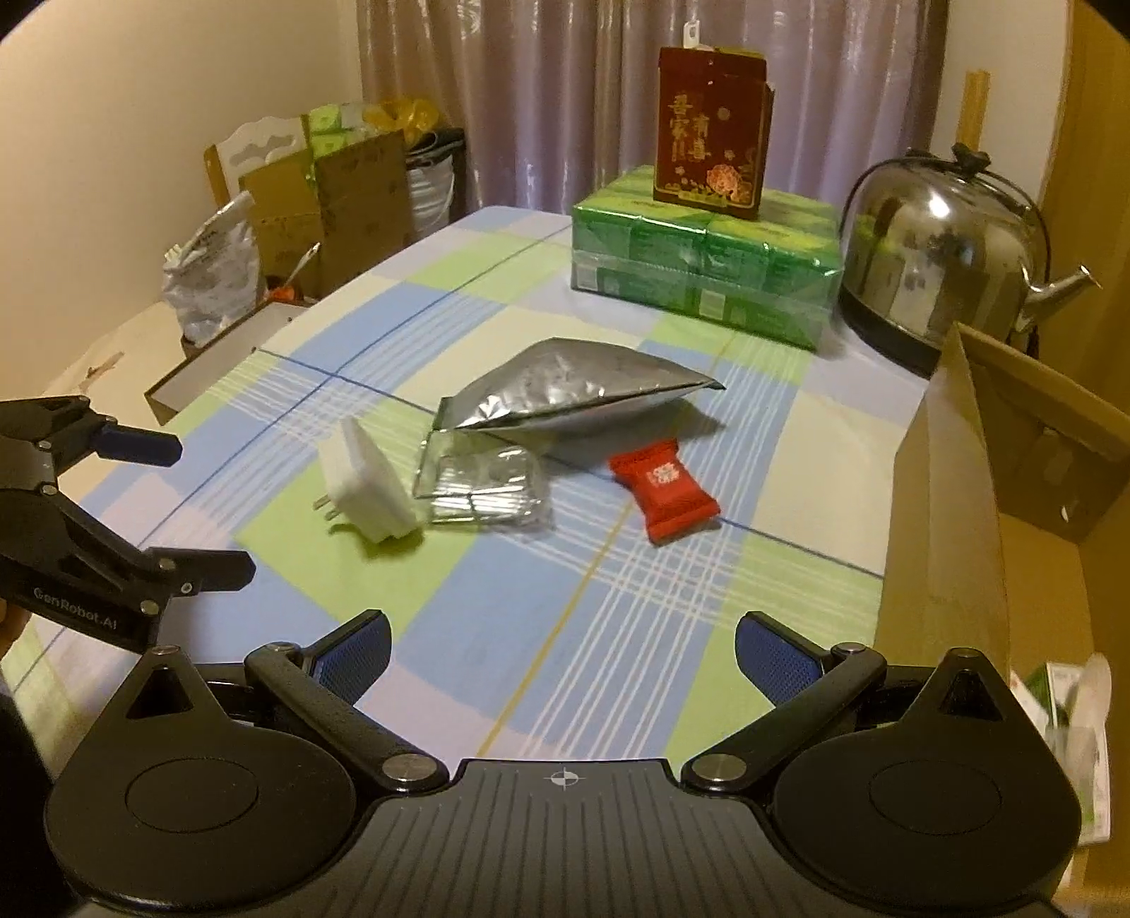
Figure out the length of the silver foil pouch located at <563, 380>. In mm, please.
162 millimeters
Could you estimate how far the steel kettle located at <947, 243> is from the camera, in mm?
361 millimeters
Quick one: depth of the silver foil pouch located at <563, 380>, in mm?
318 millimeters
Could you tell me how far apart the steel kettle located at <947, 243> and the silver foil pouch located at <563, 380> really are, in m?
0.402 meters
